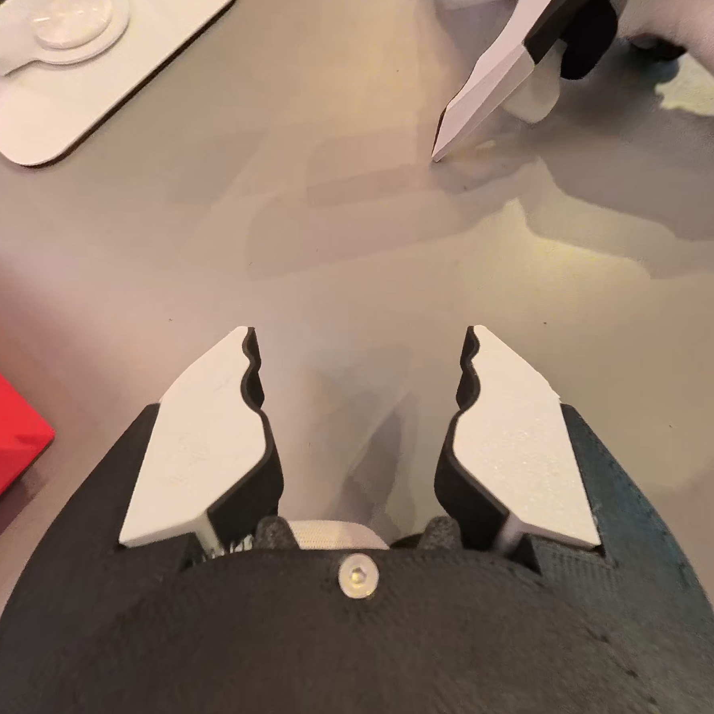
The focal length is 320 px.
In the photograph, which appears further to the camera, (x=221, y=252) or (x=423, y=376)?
(x=221, y=252)

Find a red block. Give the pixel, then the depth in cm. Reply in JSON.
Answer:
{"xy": [1, 437], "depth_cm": 14.9}

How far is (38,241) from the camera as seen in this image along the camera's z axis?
0.716 feet

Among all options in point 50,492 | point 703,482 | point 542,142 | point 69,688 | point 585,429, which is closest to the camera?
point 69,688

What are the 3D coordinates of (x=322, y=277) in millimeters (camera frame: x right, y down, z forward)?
(-21, -49, 195)

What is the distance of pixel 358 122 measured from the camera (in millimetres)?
217

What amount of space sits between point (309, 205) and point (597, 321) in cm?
18.3

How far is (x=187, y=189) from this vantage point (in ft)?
0.714

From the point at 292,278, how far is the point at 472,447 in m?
0.155

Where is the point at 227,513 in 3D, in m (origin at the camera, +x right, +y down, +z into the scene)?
(-0.025, 0.031, 0.064)

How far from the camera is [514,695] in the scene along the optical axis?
3.9 cm

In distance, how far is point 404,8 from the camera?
23.6 centimetres

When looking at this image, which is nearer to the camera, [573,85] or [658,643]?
[658,643]

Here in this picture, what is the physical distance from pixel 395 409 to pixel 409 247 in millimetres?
97

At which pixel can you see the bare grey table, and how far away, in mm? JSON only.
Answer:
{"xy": [350, 237], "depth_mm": 199}

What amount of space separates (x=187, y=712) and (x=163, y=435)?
0.052 metres

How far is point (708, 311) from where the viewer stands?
17.1cm

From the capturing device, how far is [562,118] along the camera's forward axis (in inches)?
8.06

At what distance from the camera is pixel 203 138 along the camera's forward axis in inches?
8.89
